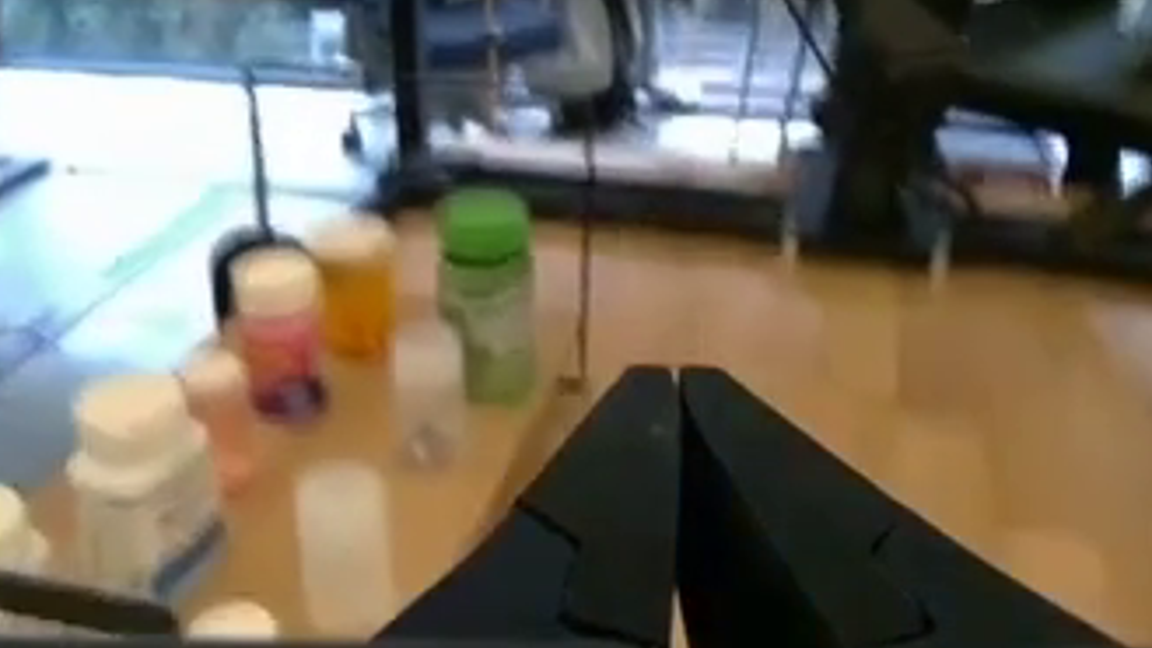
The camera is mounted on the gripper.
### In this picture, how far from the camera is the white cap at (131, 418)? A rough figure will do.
The white cap at (131, 418) sits about 42 centimetres away.

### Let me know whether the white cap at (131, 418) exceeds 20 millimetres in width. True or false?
true

